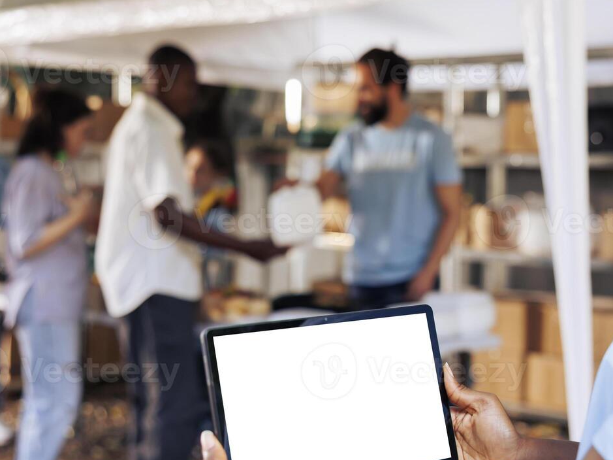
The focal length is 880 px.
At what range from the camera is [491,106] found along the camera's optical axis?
6297 millimetres

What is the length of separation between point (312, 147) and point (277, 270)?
0.99 metres

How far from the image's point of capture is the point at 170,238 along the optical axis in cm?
312

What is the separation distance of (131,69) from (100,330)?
174 centimetres

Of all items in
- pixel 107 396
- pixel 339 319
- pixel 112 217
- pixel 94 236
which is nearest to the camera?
pixel 339 319

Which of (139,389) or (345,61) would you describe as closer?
(139,389)

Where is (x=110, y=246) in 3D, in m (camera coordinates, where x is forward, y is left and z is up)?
(3.16, 0.69, -0.06)

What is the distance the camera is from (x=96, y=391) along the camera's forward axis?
5.53 meters

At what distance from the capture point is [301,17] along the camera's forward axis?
5.59 m

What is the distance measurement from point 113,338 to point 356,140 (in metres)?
2.48

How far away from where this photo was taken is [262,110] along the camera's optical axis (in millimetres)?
7364

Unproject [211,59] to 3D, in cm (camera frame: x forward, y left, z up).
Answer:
(566, 60, 107)

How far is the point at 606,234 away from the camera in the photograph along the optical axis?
4.84 meters

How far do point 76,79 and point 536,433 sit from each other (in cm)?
521

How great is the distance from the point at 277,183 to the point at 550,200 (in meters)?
1.49

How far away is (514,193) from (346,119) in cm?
141

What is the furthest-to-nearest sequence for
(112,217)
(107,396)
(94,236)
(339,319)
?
1. (107,396)
2. (94,236)
3. (112,217)
4. (339,319)

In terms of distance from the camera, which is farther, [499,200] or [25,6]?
[499,200]

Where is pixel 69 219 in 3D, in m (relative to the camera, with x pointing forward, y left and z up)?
(3.42, 0.89, 0.04)

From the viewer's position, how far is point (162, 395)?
3.17 meters

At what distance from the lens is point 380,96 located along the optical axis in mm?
3731

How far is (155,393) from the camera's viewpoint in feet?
10.4

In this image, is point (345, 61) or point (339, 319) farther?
point (345, 61)
